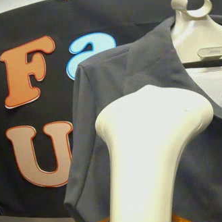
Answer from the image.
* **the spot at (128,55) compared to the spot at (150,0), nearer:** The spot at (128,55).
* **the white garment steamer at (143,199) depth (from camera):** 107 mm.
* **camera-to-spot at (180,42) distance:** 312 mm.
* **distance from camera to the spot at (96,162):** 266 mm.
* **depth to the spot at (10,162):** 967 mm.
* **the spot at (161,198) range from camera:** 109 mm.
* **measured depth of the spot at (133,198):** 109 mm.
